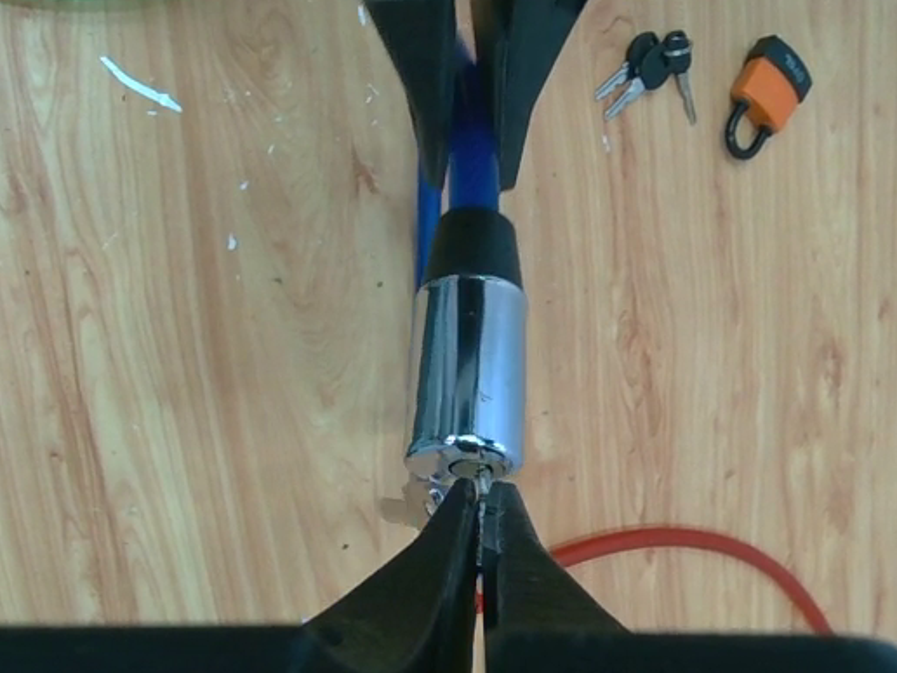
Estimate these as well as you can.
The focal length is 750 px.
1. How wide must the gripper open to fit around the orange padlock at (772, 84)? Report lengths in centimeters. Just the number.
4.3
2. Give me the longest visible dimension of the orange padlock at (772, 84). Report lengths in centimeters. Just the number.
6.9
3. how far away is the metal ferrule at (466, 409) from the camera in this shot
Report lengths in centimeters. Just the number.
14.2
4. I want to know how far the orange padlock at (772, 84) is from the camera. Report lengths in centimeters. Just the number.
46.7
